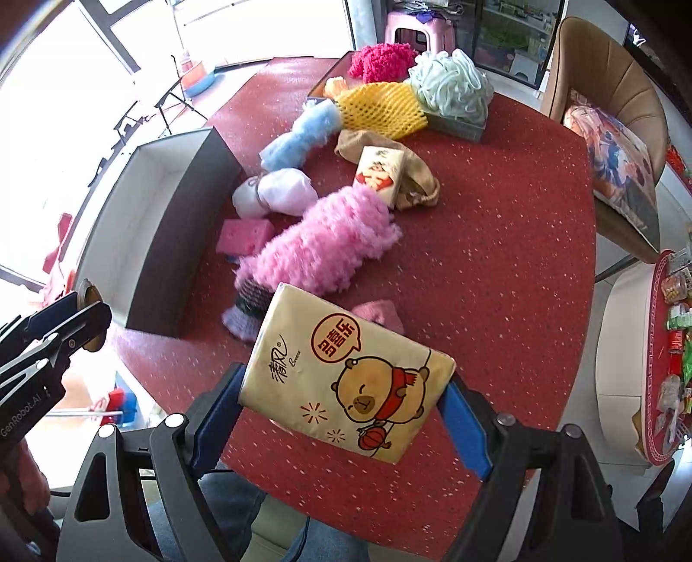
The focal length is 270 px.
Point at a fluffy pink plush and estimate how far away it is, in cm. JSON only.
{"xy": [318, 254], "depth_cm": 23.2}
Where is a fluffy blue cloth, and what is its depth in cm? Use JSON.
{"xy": [320, 119], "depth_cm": 29.3}
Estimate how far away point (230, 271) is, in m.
0.32
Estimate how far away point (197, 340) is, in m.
0.30
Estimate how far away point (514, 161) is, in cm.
29.5
